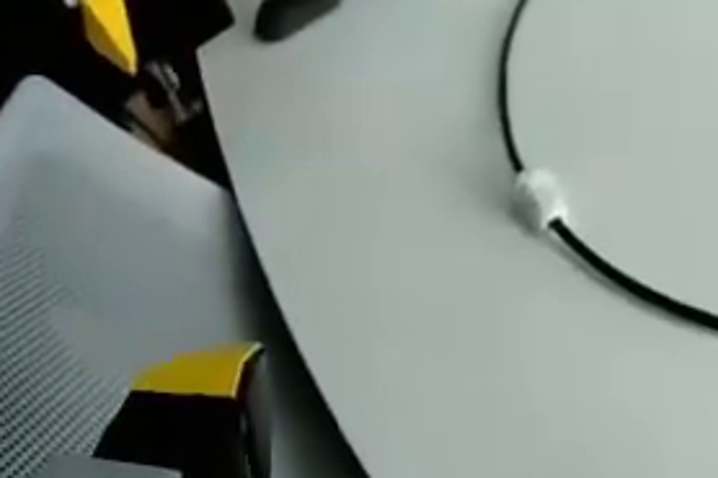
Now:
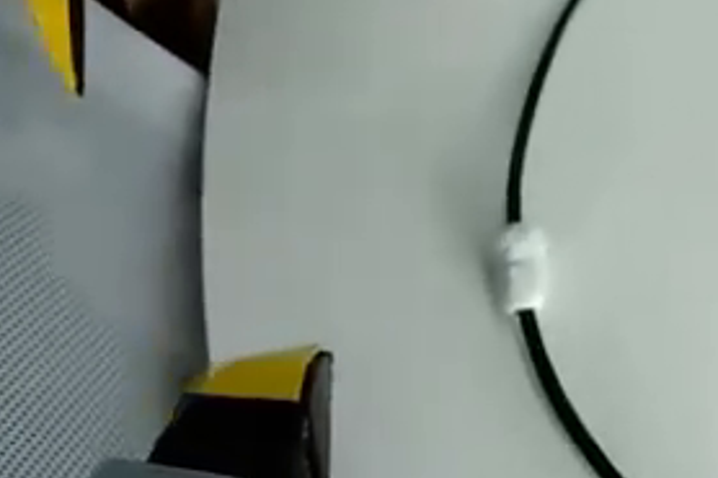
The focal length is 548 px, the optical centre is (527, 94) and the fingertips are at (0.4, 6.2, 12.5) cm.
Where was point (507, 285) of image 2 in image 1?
[535, 213]
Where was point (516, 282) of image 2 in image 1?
[540, 204]
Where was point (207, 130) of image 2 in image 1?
[244, 215]
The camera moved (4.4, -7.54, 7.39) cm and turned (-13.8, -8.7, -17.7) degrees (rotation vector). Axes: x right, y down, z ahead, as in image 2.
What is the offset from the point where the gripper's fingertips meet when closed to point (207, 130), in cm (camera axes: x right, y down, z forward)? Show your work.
In image 1: (244, 215)
Lens distortion: noticeable, but triangulation still works here
Without the rotation = (244, 215) rotated by (13.8, 8.7, 17.7) degrees = (341, 7)
Shift in x = 341 - 207 = 134 px
Pixels from centre = 341 - 527 = -186 px
Depth = (focal length × move right - pixels from centre × move ahead) / shift = (548 × 4.4 - (-186) × 7.39) / 134 = (2411.2 - (-1374.54)) / 134 = 3785.74 / 134 = 28.3 cm
Right of the camera ≈ -18.8 cm
Down from the camera ≈ 2.1 cm
Offset = (right, down, depth) - fingertips = (-18.8, 2.1, 28.3) - (0.4, 6.2, 12.5) = (-19.2, -4.1, 15.8) cm
Would the fingertips close on that exact spot? no
